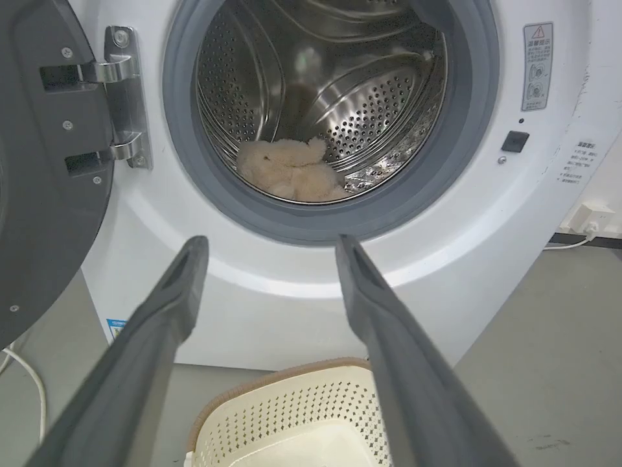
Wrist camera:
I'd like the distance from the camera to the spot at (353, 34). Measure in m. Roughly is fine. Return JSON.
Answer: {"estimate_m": 0.62}
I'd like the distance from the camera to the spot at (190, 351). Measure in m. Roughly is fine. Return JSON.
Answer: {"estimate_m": 0.52}
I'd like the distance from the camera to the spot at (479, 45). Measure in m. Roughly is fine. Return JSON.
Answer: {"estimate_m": 0.29}
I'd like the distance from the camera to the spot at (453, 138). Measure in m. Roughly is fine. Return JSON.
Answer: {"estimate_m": 0.36}
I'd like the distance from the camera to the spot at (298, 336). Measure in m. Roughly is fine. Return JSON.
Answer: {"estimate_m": 0.51}
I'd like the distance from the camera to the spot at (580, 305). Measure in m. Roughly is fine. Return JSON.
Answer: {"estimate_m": 0.90}
